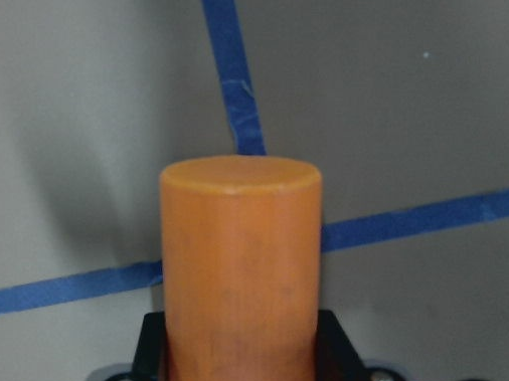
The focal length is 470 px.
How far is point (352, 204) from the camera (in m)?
0.16
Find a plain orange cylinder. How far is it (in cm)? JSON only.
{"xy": [241, 214], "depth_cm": 12.2}
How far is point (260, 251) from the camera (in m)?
0.12
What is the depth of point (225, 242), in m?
0.12
